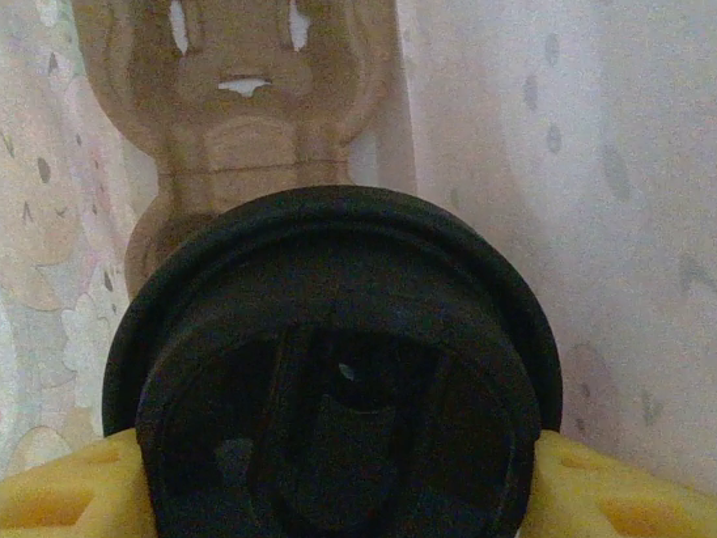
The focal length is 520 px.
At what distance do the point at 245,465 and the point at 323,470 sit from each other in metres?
0.012

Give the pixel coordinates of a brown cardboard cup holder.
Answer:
(236, 81)

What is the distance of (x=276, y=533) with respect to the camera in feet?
0.263

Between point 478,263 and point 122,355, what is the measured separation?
2.49 inches

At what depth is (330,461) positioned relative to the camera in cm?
7.8

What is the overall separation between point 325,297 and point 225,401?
2.2 cm

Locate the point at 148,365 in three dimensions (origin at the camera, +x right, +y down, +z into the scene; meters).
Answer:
(-0.037, 0.017, 0.089)

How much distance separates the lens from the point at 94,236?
16.1cm

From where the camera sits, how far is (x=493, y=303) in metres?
0.089

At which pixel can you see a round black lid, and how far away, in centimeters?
[336, 402], 7.6 centimeters

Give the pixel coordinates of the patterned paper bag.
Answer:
(601,160)

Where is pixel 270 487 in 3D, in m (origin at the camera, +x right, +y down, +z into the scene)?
(-0.014, 0.034, 0.078)

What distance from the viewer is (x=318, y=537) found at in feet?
0.266

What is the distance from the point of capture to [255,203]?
0.086 metres

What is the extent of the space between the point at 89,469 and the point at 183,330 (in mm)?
25

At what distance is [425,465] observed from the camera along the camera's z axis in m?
0.079

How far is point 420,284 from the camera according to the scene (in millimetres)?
77
